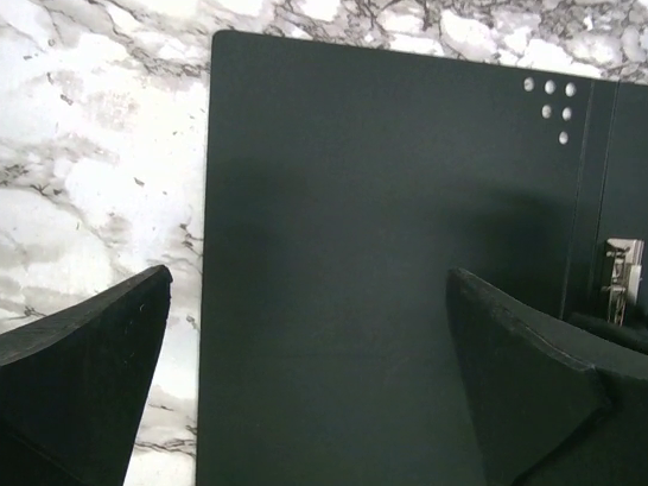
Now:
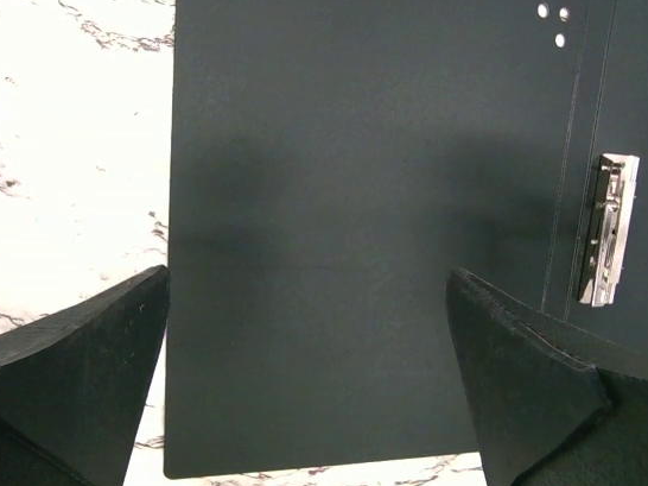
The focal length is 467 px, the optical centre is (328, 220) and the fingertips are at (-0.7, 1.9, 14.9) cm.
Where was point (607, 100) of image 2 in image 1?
[611, 188]
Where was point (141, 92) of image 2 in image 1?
[181, 113]
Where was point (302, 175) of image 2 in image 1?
[321, 200]
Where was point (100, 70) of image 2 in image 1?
[146, 92]
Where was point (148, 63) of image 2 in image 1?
[190, 87]
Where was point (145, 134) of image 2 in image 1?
[182, 153]
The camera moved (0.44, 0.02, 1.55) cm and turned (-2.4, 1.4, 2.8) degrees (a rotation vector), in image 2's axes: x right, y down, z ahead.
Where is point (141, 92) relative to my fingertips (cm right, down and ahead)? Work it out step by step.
Same point in image 1: (181, 113)
Lens distortion: small
Corrected for the turn = (181, 113) rotated by (2.4, -1.4, -2.8) degrees = (161, 99)
Parallax in x = 161 − 141 = 20 px
Pixels from centre = 161 − 328 = -167 px
Depth = (focal length × move right − pixels from centre × move ahead) ÷ parallax = (467 × 0.44 − (-167) × 1.55) ÷ 20 = (205.48 − (-258.85)) ÷ 20 = 464.33 ÷ 20 = 23.2 cm
Right of the camera = (x − centre x) × depth ÷ focal length = (141 − 328) × 23.2 ÷ 467 = -9.3 cm
Down from the camera = (y − centre y) × depth ÷ focal length = (92 − 220) × 23.2 ÷ 467 = -6.4 cm
From the fingertips = (right, down, depth) − fingertips = (-9.3, -6.4, 23.2) − (-0.7, 1.9, 14.9) = (-8.6, -8.3, 8.3) cm
Between the fingers? no
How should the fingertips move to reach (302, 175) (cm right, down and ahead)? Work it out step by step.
Same point in image 1: (321, 200)
Lens distortion: small
Corrected for the turn = (321, 200) rotated by (2.4, -1.4, -2.8) degrees = (308, 181)
Parallax in x = 308 − 302 = 6 px, too small to triangulate
Estimated depth ≈ 25.5 cm
Right of the camera = (x − centre x) × depth ÷ focal length = (302 − 328) × 25.5 ÷ 467 = -1.4 cm
Down from the camera = (y − centre y) × depth ÷ focal length = (175 − 220) × 25.5 ÷ 467 = -2.5 cm
From the fingertips = (right, down, depth) − fingertips = (-1.4, -2.5, 25.5) − (-0.7, 1.9, 14.9) = (-0.7, -4.4, 10.6) cm
Between the fingers? no
